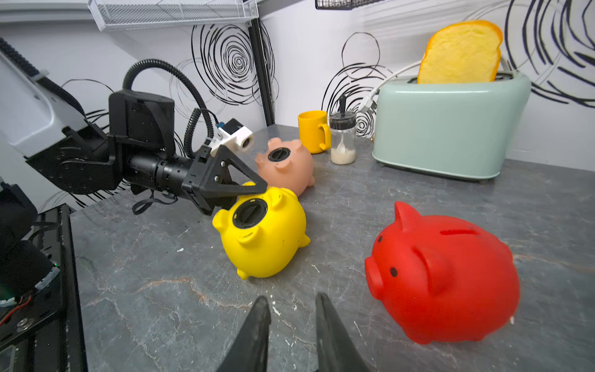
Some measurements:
If the arm slides the yellow piggy bank seen at (261, 229) to the right in the image, does that move it away from or toward the red piggy bank seen at (443, 278)?
toward
Would a block dropped immediately to the image-left of the yellow piggy bank seen at (261, 229) crowd the space between the yellow piggy bank seen at (261, 229) and the red piggy bank seen at (443, 278)?
no
